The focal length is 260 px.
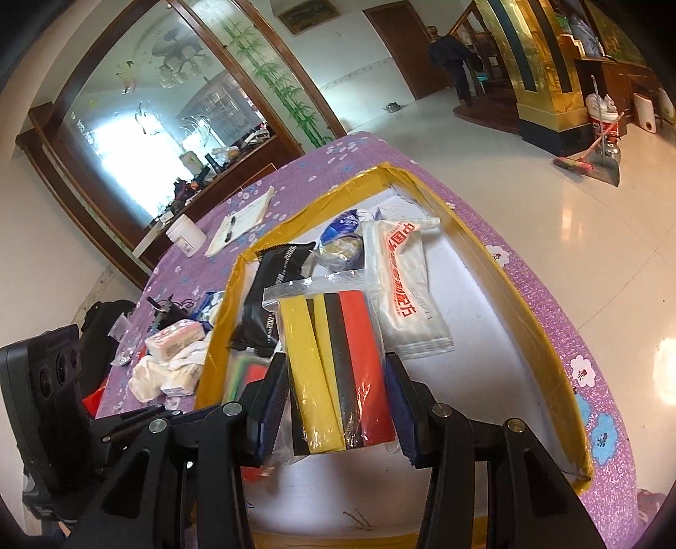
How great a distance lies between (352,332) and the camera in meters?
0.123

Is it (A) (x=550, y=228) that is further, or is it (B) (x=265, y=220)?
(A) (x=550, y=228)

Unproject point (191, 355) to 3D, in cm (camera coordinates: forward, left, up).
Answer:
(28.2, 17.7, -8.0)

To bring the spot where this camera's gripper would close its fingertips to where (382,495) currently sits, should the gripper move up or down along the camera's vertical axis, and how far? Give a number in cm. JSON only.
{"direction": "down", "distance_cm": 7.3}

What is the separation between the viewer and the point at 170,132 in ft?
3.768

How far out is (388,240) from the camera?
0.176 m

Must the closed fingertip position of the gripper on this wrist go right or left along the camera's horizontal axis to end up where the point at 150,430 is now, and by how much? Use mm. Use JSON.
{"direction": "left", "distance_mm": 61}

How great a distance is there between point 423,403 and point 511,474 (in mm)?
41

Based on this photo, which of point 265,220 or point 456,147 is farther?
point 456,147

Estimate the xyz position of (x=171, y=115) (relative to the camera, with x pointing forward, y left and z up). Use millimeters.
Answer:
(1075, 990, 1078)

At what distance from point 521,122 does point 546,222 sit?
1119mm

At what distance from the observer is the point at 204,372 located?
207 mm

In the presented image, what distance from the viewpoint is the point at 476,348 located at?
133 millimetres

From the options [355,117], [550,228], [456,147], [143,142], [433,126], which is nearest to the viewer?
[550,228]

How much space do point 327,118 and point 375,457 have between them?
4.804ft

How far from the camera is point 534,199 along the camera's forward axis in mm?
1080

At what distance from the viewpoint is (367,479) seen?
0.117 metres

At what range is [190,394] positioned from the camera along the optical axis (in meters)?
0.251

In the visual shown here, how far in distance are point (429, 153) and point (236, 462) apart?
2.507 meters

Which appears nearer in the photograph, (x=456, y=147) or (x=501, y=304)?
(x=501, y=304)

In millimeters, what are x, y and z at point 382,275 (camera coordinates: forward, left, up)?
(163, -31, 10)

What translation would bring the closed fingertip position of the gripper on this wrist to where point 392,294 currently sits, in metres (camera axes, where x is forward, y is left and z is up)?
(0.029, -0.036, 0.034)

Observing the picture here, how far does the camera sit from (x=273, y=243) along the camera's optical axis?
12.82 inches

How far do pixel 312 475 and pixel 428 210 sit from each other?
0.227m

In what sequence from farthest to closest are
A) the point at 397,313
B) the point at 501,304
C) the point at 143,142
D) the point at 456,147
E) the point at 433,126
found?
the point at 433,126, the point at 456,147, the point at 143,142, the point at 397,313, the point at 501,304

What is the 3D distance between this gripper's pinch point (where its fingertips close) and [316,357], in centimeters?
1.8
